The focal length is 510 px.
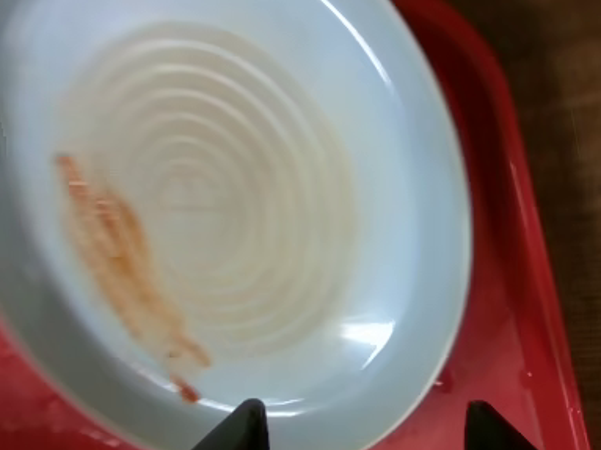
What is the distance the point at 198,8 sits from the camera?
151 millimetres

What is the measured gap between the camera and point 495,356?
147mm

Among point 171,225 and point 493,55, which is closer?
point 493,55

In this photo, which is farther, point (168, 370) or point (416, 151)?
point (168, 370)

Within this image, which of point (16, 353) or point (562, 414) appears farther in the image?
point (16, 353)

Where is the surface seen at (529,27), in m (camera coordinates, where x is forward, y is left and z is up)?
(0.128, -0.060, 0.052)

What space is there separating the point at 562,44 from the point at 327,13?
0.062 m

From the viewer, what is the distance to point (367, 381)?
6.35 inches

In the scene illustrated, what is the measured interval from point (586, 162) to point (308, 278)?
0.088m

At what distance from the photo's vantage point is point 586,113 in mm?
125

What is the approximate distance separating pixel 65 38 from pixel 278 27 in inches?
2.90

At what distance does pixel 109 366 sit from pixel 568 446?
164 mm

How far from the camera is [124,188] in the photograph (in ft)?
0.598

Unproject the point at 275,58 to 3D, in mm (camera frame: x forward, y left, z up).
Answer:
(147, 7, 47)

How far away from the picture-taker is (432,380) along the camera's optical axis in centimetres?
14.6

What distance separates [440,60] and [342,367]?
0.328ft

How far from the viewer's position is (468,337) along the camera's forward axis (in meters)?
0.149

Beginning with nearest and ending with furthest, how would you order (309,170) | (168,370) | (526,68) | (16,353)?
(526,68) < (309,170) < (168,370) < (16,353)

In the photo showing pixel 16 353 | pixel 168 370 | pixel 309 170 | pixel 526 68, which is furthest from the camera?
pixel 16 353

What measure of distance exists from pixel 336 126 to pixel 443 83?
0.032 meters

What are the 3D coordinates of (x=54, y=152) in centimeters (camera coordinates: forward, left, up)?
(18.8, 8.4, 2.5)

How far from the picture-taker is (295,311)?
0.554 feet

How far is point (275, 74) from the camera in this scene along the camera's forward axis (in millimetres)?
149
